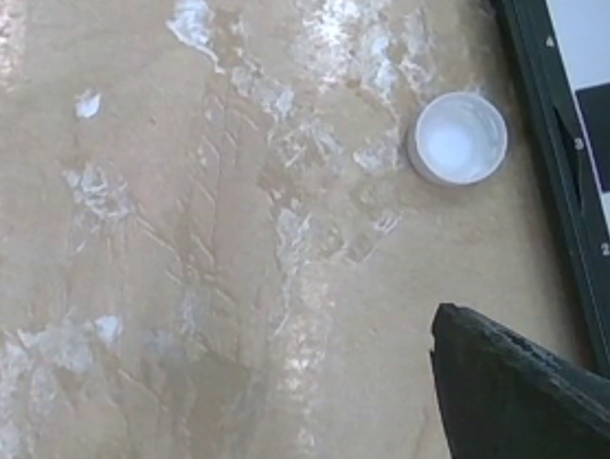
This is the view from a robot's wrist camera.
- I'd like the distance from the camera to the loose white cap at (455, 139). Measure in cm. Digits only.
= 30.5
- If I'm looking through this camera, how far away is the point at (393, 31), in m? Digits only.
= 0.313
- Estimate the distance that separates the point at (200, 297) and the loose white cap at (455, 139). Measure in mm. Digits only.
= 102
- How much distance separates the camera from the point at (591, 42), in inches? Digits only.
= 11.8
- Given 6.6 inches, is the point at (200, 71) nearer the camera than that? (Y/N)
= N.
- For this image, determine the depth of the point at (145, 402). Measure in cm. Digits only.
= 28.7
